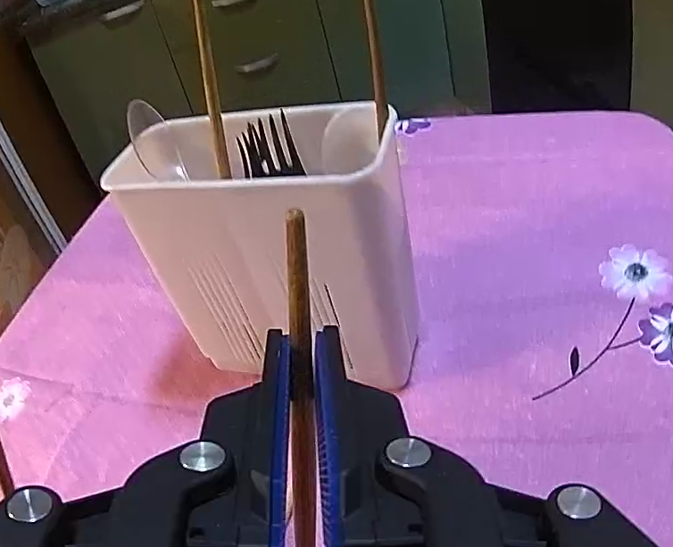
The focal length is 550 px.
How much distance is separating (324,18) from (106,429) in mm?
1488

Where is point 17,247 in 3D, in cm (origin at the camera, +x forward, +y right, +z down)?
(111.5, -73.1, -4.6)

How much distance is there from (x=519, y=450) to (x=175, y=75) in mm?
1544

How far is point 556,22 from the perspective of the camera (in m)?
1.055

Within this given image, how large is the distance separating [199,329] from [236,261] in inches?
3.09

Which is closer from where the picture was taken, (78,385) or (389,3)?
(78,385)

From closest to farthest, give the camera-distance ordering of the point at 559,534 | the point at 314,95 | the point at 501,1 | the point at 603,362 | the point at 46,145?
the point at 559,534 → the point at 603,362 → the point at 501,1 → the point at 46,145 → the point at 314,95

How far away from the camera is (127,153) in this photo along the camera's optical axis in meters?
0.276

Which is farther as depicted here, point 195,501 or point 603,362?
point 603,362

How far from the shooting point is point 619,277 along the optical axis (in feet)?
1.121

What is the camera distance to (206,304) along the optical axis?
0.303 m

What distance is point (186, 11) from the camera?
1.413 m

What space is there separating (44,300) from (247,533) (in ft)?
1.499

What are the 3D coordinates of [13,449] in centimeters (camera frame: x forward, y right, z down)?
(33.3, -22.7, 13.3)

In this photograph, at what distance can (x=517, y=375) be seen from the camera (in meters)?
0.311

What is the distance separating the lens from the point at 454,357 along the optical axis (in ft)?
1.087

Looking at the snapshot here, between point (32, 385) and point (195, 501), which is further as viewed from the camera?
point (32, 385)

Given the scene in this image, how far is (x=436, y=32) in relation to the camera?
1663mm

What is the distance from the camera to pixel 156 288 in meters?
0.434

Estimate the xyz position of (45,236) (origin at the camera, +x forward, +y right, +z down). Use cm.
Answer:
(128.4, -75.3, -8.5)

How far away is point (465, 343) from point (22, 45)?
1.647 m

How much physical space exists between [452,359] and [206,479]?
0.268 metres

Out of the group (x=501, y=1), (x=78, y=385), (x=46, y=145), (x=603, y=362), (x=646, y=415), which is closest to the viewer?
(x=646, y=415)
